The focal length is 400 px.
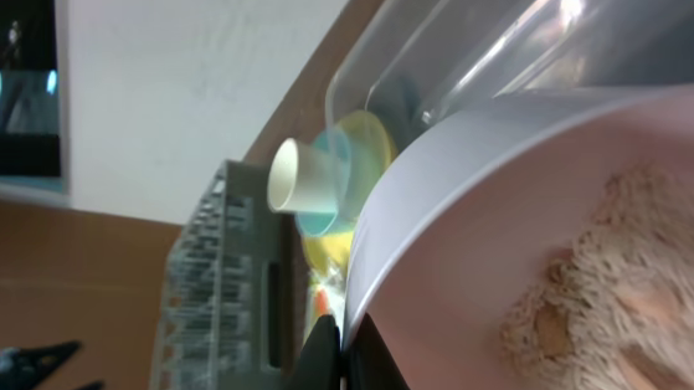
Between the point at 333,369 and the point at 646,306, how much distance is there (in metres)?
0.124

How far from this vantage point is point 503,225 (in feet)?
0.462

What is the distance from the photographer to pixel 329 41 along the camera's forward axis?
607 millimetres

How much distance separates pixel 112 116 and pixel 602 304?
855 millimetres

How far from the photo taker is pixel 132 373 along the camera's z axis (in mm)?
1003

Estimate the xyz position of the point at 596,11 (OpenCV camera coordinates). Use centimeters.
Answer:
(15.3, -11.2, 25.0)

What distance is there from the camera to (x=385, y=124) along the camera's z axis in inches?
14.37

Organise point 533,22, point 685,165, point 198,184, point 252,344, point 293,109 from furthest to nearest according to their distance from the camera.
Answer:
point 198,184 → point 293,109 → point 252,344 → point 533,22 → point 685,165

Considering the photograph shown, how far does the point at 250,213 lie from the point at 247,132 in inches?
11.30

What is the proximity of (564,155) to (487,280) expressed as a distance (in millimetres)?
52

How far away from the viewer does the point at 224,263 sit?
55.1 cm

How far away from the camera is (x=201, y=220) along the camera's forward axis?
809mm

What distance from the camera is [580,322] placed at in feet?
0.483

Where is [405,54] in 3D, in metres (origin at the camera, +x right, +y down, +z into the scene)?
(0.044, -0.107, 0.307)

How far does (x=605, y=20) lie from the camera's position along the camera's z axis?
24.4 centimetres

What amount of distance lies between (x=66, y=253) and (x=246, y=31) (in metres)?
0.840

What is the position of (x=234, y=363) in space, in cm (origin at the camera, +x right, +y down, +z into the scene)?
(-14.2, 21.1, 49.7)

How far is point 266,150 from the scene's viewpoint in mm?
779

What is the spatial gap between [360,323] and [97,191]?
3.789 feet

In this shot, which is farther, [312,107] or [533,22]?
[312,107]

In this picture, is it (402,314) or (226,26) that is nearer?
(402,314)

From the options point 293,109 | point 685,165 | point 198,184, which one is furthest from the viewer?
point 198,184

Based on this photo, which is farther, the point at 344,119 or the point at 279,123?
the point at 279,123
